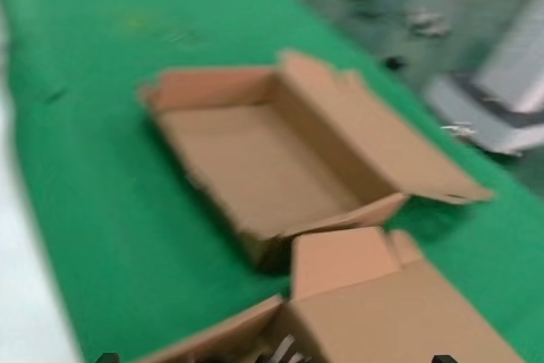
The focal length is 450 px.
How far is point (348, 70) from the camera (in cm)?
75.3
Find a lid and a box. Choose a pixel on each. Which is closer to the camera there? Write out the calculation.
Lid: pixel (399, 152), depth ≈ 58.6 cm
Box: pixel (371, 309), depth ≈ 36.9 cm
Depths: 36.9 < 58.6
Answer: box
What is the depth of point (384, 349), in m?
0.338
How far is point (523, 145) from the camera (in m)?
2.310
